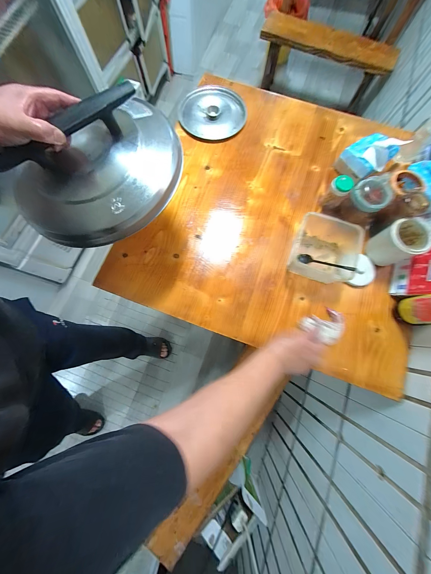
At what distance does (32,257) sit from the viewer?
36.52 inches

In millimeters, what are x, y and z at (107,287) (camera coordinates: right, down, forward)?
(-272, 2, 495)

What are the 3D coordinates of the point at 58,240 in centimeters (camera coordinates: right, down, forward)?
(-26.5, -7.9, 33.3)

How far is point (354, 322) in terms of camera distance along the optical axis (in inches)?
19.13

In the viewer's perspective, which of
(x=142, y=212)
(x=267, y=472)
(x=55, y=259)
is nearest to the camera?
(x=142, y=212)

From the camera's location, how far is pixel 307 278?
508 millimetres

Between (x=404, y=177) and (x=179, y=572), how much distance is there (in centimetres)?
184.8

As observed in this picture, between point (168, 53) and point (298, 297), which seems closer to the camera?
point (298, 297)

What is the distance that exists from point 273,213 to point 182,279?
0.314m

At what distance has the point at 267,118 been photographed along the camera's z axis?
630mm

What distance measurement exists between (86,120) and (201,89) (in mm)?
541

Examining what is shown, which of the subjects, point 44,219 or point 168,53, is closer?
point 44,219

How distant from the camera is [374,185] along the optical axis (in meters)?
0.483

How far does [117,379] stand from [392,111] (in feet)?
6.617

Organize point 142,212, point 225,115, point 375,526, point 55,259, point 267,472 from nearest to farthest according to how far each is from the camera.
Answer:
point 142,212 → point 375,526 → point 225,115 → point 267,472 → point 55,259

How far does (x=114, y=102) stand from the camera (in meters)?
0.298

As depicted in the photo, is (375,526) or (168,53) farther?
(168,53)

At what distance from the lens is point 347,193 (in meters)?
0.498

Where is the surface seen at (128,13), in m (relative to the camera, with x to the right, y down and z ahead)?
(-0.457, -1.435, 1.030)

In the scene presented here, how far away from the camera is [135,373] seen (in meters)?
1.081

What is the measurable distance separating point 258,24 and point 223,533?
3.221 m

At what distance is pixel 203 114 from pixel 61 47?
77.9 centimetres

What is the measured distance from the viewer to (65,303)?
1.109 m
